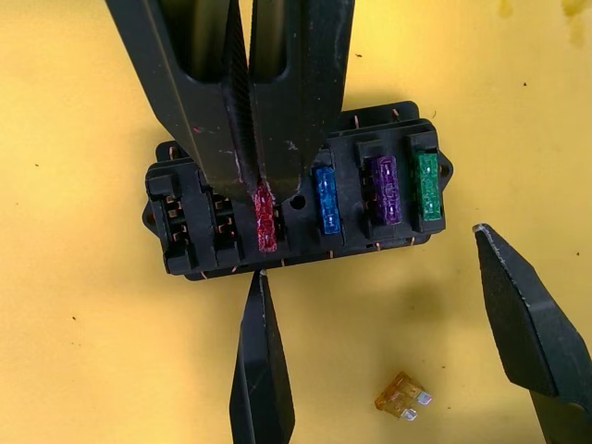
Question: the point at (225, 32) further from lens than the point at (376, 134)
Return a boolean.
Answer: False

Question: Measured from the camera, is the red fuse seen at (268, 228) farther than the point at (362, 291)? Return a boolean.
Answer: False

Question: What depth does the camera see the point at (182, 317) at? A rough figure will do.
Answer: 0.14 m

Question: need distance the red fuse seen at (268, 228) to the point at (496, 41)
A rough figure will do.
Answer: 0.11 m

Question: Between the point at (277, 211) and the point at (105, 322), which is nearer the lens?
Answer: The point at (277, 211)

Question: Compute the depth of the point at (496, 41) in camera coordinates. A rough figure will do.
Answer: 0.13 m

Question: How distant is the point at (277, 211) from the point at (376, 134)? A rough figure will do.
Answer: 0.04 m

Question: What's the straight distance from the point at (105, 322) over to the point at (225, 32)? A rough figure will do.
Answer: 0.13 m

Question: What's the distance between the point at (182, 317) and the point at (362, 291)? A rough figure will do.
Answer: 0.07 m

